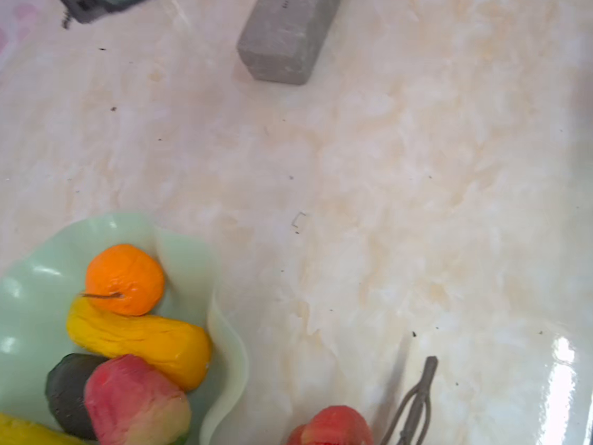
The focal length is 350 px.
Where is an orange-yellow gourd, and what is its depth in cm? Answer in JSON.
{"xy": [168, 343], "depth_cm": 24.9}
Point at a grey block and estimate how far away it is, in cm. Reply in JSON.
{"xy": [288, 25], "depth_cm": 32.6}
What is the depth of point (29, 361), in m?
0.277
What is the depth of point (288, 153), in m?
0.326
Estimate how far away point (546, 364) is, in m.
0.234
